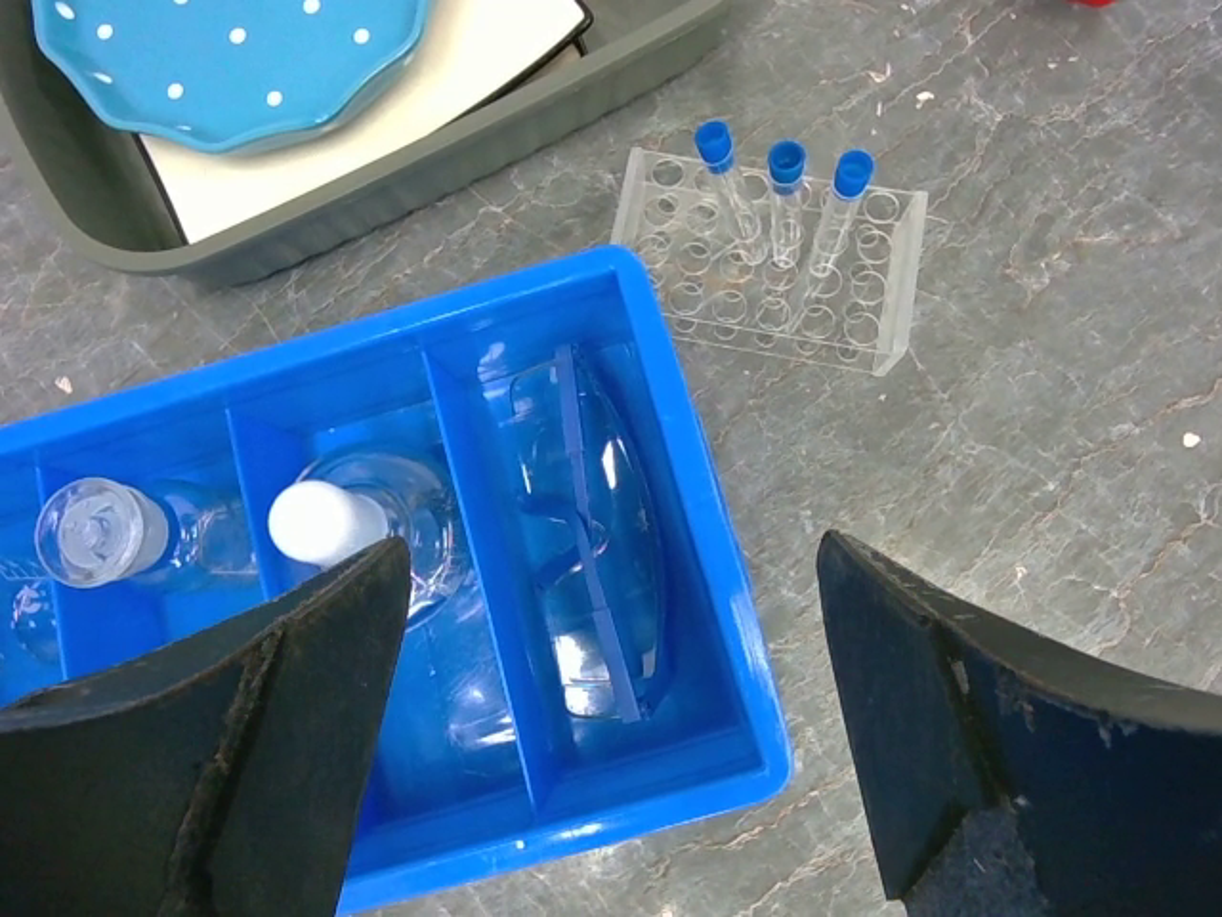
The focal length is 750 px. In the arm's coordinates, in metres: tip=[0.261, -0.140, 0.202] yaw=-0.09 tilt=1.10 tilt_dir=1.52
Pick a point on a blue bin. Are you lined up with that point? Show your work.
Blue bin: at (489, 782)
Going straight down, the gripper lands at: (649, 594)
Error right in the image: about -0.070 m
Error up in the image: about -0.079 m
Image right, in the arm's axes = (cos(yaw), sin(yaw)) = (cos(-0.09), sin(-0.09)) = (0.996, -0.090)
Image up, in the arm's axes = (-sin(yaw), cos(yaw)) = (0.090, 0.996)
Move = error right * image right + error up * image up = -0.070 * (0.996, -0.090) + (-0.079) * (0.090, 0.996) = (-0.077, -0.072) m
Target = tip + move = (0.261, -0.140) + (-0.077, -0.072) = (0.184, -0.212) m
Distance to move = sqrt((-0.077)^2 + (-0.072)^2) = 0.105 m
Lined up (within 0.02 m)? 0.105 >= 0.02, so no
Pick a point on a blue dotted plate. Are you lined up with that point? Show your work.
Blue dotted plate: at (205, 75)
Going straight down, the gripper lands at: (649, 594)
Error right in the image: about -0.199 m
Error up in the image: about 0.233 m
Image right, in the arm's axes = (cos(yaw), sin(yaw)) = (cos(-0.09), sin(-0.09)) = (0.996, -0.090)
Image up, in the arm's axes = (-sin(yaw), cos(yaw)) = (0.090, 0.996)
Move = error right * image right + error up * image up = -0.199 * (0.996, -0.090) + 0.233 * (0.090, 0.996) = (-0.177, 0.250) m
Target = tip + move = (0.261, -0.140) + (-0.177, 0.250) = (0.084, 0.110) m
Distance to move = sqrt((-0.177)^2 + 0.250^2) = 0.306 m
Lined up (within 0.02 m)? 0.306 >= 0.02, so no
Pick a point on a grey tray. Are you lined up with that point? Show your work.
Grey tray: at (86, 172)
Going straight down, the gripper lands at: (649, 594)
Error right in the image: about -0.263 m
Error up in the image: about 0.196 m
Image right, in the arm's axes = (cos(yaw), sin(yaw)) = (cos(-0.09), sin(-0.09)) = (0.996, -0.090)
Image up, in the arm's axes = (-sin(yaw), cos(yaw)) = (0.090, 0.996)
Move = error right * image right + error up * image up = -0.263 * (0.996, -0.090) + 0.196 * (0.090, 0.996) = (-0.244, 0.219) m
Target = tip + move = (0.261, -0.140) + (-0.244, 0.219) = (0.017, 0.079) m
Distance to move = sqrt((-0.244)^2 + 0.219^2) = 0.328 m
Lined up (within 0.02 m)? 0.328 >= 0.02, so no
